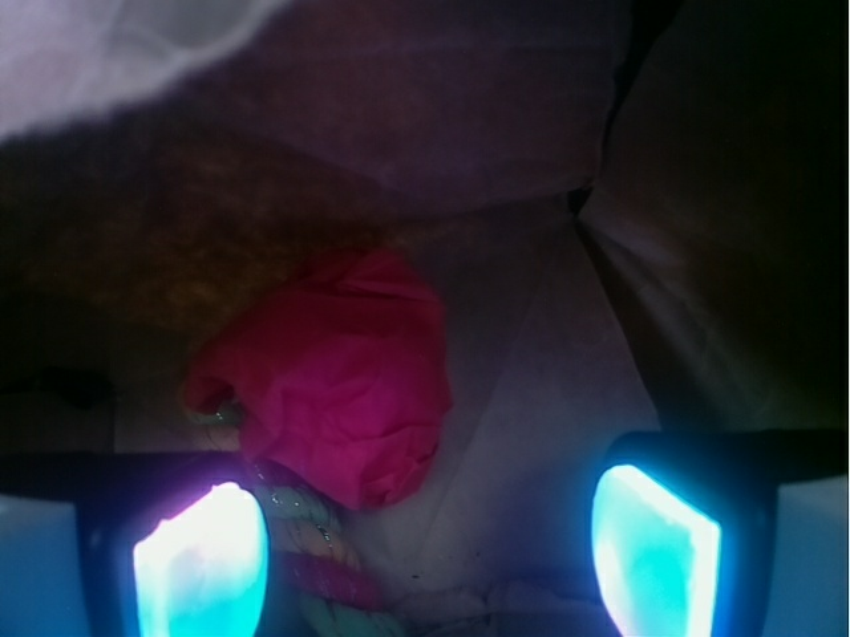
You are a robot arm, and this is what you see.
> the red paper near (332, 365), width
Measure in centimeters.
5.0 centimeters
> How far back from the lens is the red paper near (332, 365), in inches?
3.3 inches
